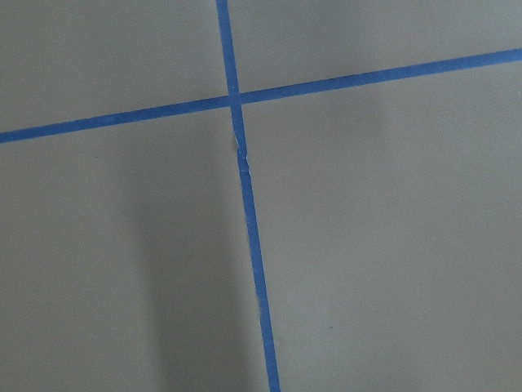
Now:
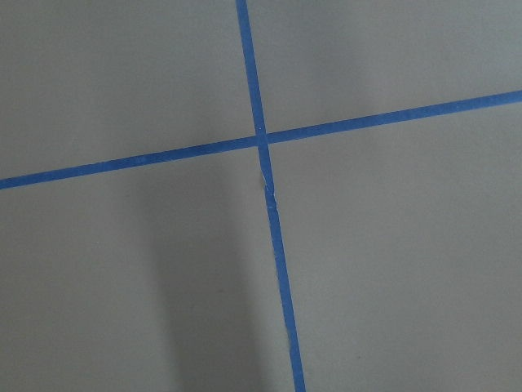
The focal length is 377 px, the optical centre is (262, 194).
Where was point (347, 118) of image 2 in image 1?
[323, 77]
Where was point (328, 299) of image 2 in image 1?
[301, 267]
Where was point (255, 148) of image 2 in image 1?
[228, 108]
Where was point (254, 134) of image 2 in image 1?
[226, 93]
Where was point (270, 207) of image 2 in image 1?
[242, 171]
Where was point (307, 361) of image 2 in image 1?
[278, 331]
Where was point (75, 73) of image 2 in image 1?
[39, 27]
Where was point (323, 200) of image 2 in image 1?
[297, 164]
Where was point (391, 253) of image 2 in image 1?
[366, 220]
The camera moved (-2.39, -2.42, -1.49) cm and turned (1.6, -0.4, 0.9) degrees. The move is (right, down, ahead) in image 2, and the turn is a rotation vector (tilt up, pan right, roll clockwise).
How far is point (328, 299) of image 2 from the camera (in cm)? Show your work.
Match in image 1: (301, 267)
Lens distortion: small
Without the rotation = (301, 267) rotated by (-1.6, 0.4, -0.9) degrees = (305, 277)
Disparity in x = 305 − 328 = -23 px
Pixels from centre = 305 − 262 = 43 px
Depth = (focal length × move right − pixels from centre × move ahead) ÷ disparity = (377 × (-2.39) − 43 × (-1.49)) ÷ (-23) = (-901.03 − (-64.07)) ÷ (-23) = -836.96 ÷ (-23) = 36.4 cm
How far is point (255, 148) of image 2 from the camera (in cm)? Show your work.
Match in image 1: (228, 108)
Lens distortion: small
Without the rotation = (228, 108) rotated by (-1.6, 0.4, -0.9) degrees = (230, 120)
Disparity in y = 120 − 148 = -28 px
Pixels from centre = 120 − 194 = -74 px
Depth = (focal length × move down − pixels from centre × move ahead) ÷ disparity = (377 × (-2.42) − (-74) × (-1.49)) ÷ (-28) = (-912.34 − 110.26) ÷ (-28) = -1022.6 ÷ (-28) = 36.5 cm
